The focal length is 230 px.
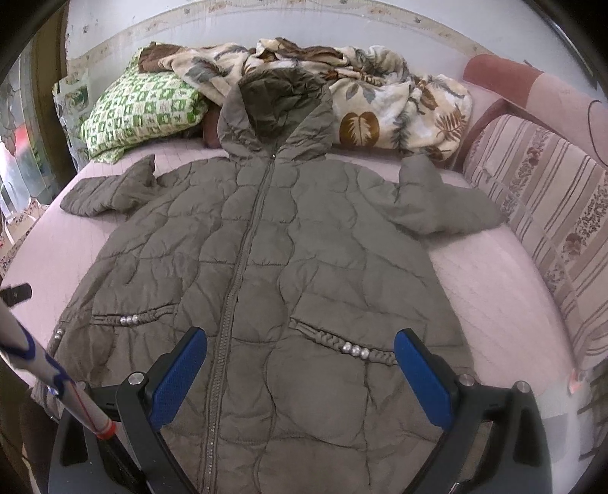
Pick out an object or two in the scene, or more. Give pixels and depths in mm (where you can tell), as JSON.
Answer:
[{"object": "large olive-grey quilted hooded jacket", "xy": [289, 243], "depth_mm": 313}, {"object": "green-and-white pillow", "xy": [137, 110], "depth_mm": 442}, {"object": "pink bed", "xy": [494, 289], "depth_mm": 310}, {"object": "leaf-print blanket", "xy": [388, 103], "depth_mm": 525}, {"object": "striped cushion", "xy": [547, 213]}]

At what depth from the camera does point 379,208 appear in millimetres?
378

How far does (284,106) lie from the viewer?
49.4 cm

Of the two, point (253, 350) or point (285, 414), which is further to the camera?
point (253, 350)

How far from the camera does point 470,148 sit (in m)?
0.578

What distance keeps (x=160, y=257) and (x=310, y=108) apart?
49.4 centimetres

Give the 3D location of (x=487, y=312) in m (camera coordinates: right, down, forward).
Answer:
(0.299, 0.079, 0.278)

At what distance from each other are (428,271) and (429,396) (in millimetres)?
249

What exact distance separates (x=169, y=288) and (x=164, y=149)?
56.3 cm

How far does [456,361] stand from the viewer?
0.193m

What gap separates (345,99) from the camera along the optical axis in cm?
53.5

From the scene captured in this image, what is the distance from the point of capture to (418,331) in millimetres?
219

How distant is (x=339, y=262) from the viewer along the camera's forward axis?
0.949ft

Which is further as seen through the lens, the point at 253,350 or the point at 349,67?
the point at 349,67

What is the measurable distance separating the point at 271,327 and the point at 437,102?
83.0 cm

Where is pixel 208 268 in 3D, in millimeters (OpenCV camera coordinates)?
(-113, 8, 271)

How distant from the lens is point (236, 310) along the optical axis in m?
0.237

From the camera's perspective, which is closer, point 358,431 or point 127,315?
point 358,431
